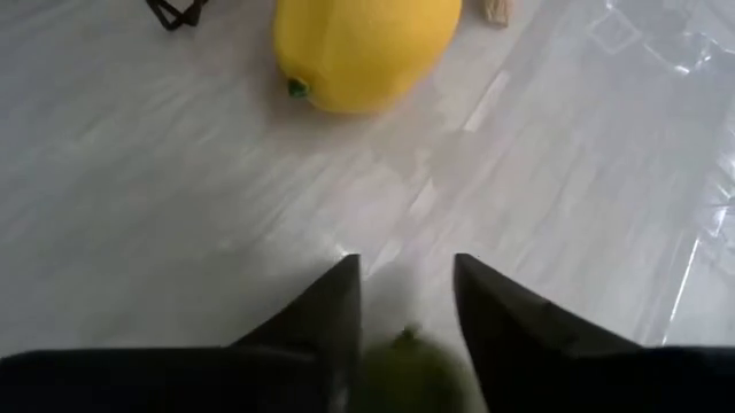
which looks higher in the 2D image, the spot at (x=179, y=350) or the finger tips The finger tips are higher in the 2D image.
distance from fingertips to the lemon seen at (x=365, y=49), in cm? Distance from the claw tips to the lemon seen at (x=365, y=49) is estimated at 6.3 cm.
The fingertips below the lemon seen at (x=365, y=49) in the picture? Yes.
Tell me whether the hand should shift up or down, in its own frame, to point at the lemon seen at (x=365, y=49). In the gripper frame, the vertical direction toward the lemon seen at (x=365, y=49) is up.
